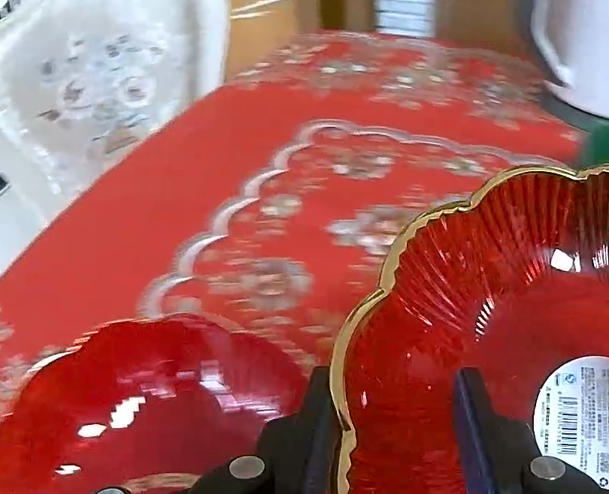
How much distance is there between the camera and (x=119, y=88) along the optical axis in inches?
27.72

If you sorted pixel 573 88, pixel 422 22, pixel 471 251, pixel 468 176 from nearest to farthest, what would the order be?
pixel 471 251
pixel 468 176
pixel 573 88
pixel 422 22

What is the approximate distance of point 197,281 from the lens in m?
0.31

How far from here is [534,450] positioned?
0.07m

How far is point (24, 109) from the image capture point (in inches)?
24.41

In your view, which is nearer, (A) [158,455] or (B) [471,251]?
(B) [471,251]

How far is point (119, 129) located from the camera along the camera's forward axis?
2.424 feet

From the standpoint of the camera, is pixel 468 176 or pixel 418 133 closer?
pixel 468 176

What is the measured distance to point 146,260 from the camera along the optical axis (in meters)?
0.34

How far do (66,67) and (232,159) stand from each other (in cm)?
44.1

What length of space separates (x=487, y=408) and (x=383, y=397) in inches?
1.16

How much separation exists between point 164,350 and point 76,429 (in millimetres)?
70

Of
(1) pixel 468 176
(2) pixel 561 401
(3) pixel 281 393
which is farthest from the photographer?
(1) pixel 468 176

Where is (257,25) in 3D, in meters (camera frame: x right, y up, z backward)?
(-0.138, 0.557, -1.083)

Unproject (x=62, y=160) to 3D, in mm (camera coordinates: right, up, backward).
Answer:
(-412, 147, -699)

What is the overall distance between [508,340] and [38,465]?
237 millimetres

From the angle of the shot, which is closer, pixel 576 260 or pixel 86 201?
pixel 576 260

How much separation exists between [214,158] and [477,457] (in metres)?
0.39

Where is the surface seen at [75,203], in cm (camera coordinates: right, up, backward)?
(-22.5, 4.3, -41.3)

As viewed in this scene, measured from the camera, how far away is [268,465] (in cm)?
7.9

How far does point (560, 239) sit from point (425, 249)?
0.176ft

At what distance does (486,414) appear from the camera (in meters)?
0.09

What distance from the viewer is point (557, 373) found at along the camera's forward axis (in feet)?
0.39
